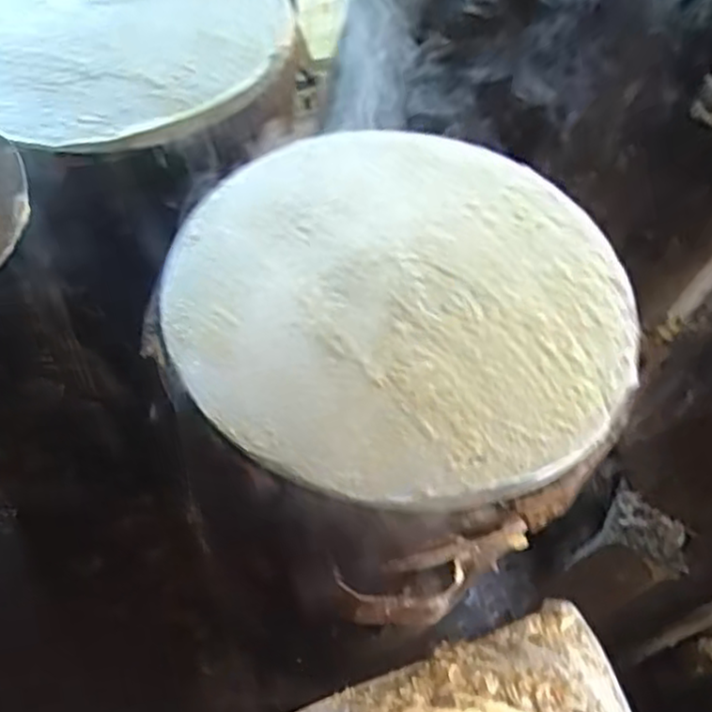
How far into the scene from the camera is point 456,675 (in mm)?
631

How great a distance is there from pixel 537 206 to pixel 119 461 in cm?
84.1

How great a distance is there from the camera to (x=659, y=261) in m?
1.205

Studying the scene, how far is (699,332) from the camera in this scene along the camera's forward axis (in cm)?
99.6

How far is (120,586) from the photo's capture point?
4.151ft

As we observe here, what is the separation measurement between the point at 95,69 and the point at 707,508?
3.027 feet

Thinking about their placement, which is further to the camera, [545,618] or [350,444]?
[545,618]

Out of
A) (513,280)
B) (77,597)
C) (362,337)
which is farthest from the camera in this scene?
(77,597)

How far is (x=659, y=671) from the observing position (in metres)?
1.210

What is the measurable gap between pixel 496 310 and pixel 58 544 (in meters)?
1.077

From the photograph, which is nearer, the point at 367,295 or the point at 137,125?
the point at 367,295

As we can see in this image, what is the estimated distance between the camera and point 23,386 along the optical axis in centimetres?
112.6

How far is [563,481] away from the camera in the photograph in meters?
0.547

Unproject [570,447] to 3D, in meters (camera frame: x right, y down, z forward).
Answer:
(0.155, 0.074, 0.546)

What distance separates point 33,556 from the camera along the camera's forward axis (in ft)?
4.265

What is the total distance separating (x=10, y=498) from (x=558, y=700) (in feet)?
3.662

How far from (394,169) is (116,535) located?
946 millimetres

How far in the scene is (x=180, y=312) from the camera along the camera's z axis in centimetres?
57.1

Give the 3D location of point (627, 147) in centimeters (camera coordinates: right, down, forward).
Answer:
(36.3, -26.6, 113.1)

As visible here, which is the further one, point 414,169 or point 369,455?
point 414,169

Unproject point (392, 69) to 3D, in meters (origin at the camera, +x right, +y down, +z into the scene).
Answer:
(0.023, -0.240, 0.704)

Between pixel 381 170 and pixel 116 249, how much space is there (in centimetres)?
31.8

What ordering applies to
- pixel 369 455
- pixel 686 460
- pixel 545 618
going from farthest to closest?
pixel 686 460 > pixel 545 618 > pixel 369 455
